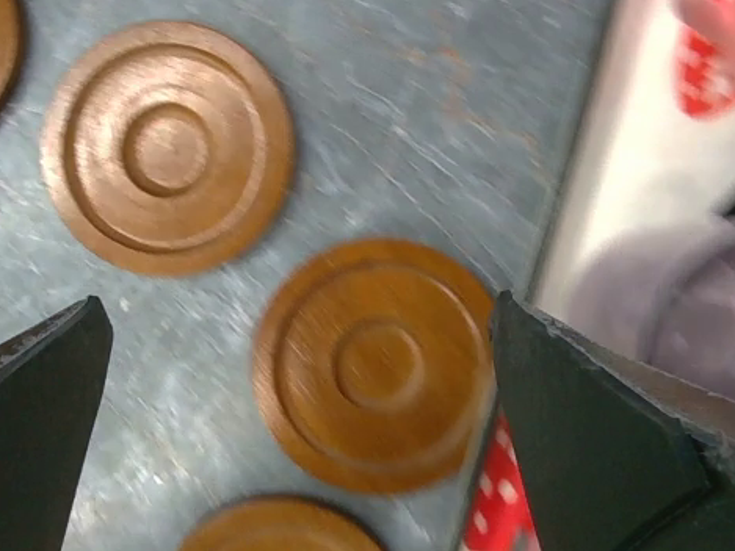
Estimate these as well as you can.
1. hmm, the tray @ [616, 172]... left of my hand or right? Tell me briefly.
Pretty sure it's right.
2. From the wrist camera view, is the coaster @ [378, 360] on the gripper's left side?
No
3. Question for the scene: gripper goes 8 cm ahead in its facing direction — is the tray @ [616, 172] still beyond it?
Yes
